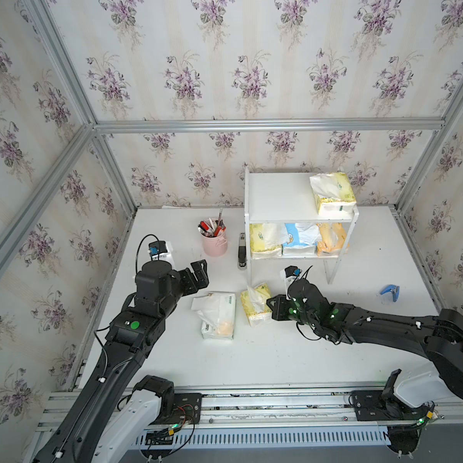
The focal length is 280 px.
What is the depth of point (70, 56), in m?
0.801
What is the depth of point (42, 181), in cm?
73.9
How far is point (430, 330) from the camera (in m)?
0.474
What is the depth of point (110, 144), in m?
1.017
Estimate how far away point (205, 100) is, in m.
0.918
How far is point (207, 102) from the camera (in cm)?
92.3
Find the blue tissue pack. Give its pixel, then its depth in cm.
(294, 246), 83.5 cm
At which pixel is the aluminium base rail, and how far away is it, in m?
(243, 418), 0.734 m
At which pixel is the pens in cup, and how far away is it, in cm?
(210, 228), 102.3 cm
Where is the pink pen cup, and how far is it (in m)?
(214, 246), 1.009 m
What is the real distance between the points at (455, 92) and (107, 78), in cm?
109.1
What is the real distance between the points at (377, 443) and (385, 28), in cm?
110.3
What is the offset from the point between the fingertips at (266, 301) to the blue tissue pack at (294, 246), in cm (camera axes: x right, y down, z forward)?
8.3, -16.5, -1.2
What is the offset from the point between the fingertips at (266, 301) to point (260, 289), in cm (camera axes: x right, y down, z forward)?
-1.8, -2.9, 3.7
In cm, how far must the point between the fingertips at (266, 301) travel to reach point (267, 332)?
10.7
